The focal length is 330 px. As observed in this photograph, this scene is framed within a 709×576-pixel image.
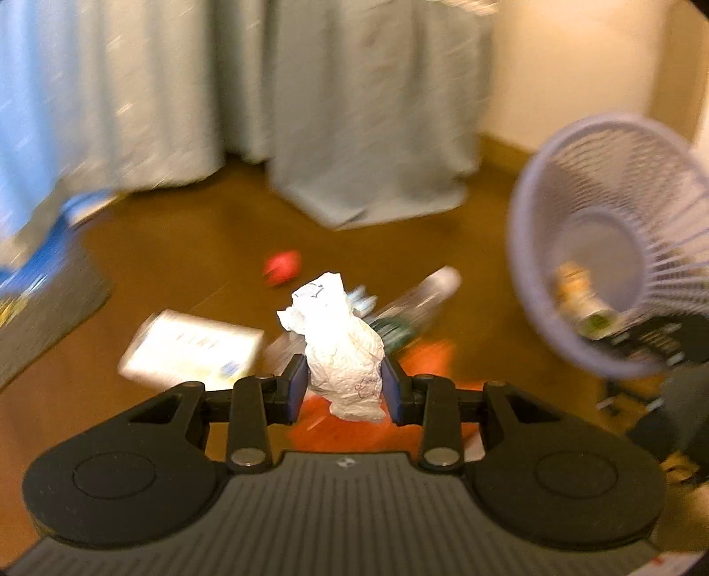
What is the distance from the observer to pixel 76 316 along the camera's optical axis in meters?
0.34

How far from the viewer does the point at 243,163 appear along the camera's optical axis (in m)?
0.67

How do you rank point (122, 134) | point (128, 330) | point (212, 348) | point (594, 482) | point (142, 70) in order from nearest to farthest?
point (594, 482)
point (212, 348)
point (128, 330)
point (142, 70)
point (122, 134)

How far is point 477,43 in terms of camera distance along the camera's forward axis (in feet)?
1.22

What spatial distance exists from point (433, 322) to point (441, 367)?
0.09m

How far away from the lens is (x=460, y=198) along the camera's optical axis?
0.57 m

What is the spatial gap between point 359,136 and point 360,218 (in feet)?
0.43

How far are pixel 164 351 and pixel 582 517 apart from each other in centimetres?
34.7

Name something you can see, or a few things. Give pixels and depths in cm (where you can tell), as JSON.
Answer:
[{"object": "cream wall", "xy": [567, 71], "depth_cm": 51.5}, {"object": "grey mat", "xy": [40, 319]}]

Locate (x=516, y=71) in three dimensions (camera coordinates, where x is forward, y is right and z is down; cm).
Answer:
(59.6, 41.1, -51.4)

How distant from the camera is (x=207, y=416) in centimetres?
8.8

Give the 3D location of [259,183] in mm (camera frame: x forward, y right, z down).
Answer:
(600, -165, -194)

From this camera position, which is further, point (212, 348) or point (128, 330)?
point (128, 330)

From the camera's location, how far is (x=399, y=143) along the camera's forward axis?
47.8 centimetres

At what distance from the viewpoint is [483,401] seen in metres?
0.09

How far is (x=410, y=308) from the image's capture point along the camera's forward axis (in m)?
0.33

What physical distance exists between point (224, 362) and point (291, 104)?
0.39m

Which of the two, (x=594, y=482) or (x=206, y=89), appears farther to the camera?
(x=206, y=89)
